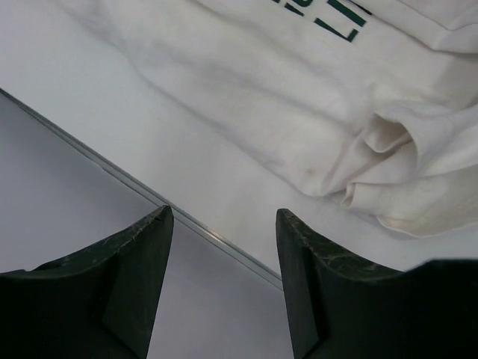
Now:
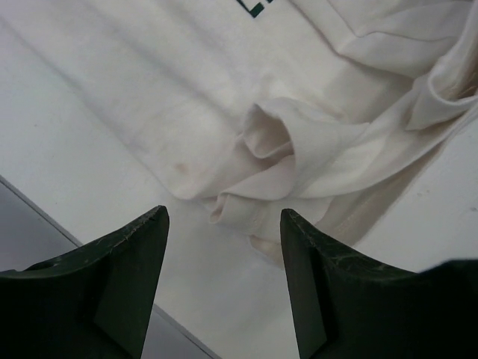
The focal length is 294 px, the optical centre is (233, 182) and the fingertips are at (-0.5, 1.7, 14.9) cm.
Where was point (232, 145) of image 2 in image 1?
[352, 147]
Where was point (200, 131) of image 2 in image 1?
[321, 141]
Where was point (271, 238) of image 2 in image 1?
[398, 215]
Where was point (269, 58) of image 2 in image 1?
[371, 70]
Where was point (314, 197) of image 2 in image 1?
[436, 174]
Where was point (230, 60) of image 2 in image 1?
[338, 81]
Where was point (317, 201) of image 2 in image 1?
[438, 178]
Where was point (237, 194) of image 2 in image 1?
[364, 182]
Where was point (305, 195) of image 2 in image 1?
[427, 174]
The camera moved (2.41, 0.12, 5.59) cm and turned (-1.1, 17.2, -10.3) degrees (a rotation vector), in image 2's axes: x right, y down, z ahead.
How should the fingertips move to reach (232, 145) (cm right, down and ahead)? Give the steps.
Same point in image 1: (352, 147)
Lens distortion: small
Corrected for the turn = (352, 147) rotated by (1.1, -17.2, 10.3) degrees = (263, 157)
Shift in x = 263 − 232 = 31 px
Pixels from centre = 263 − 233 = 30 px
Depth = (focal length × move right − pixels from centre × move ahead) ÷ shift = (294 × 2.41 − 30 × 5.59) ÷ 31 = (708.54 − 167.7) ÷ 31 = 540.84 ÷ 31 = 17.4 cm
Right of the camera = (x − centre x) × depth ÷ focal length = (232 − 233) × 17.4 ÷ 294 = -0.1 cm
Down from the camera = (y − centre y) × depth ÷ focal length = (145 − 182) × 17.4 ÷ 294 = -2.2 cm
Offset = (right, down, depth) − fingertips = (-0.1, -2.2, 17.4) − (-0.5, 1.7, 14.9) = (0.4, -3.9, 2.5) cm
Would the fingertips close on that exact spot? no
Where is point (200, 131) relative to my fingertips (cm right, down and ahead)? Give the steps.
Same point in image 1: (321, 141)
Lens distortion: small
Corrected for the turn = (321, 141) rotated by (1.1, -17.2, 10.3) degrees = (237, 145)
Shift in x = 237 − 200 = 37 px
Pixels from centre = 237 − 233 = 4 px
Depth = (focal length × move right − pixels from centre × move ahead) ÷ shift = (294 × 2.41 − 4 × 5.59) ÷ 37 = (708.54 − 22.36) ÷ 37 = 686.18 ÷ 37 = 18.5 cm
Right of the camera = (x − centre x) × depth ÷ focal length = (200 − 233) × 18.5 ÷ 294 = -2.1 cm
Down from the camera = (y − centre y) × depth ÷ focal length = (131 − 182) × 18.5 ÷ 294 = -3.2 cm
Offset = (right, down, depth) − fingertips = (-2.1, -3.2, 18.5) − (-0.5, 1.7, 14.9) = (-1.6, -4.9, 3.6) cm
Would the fingertips close on that exact spot? no
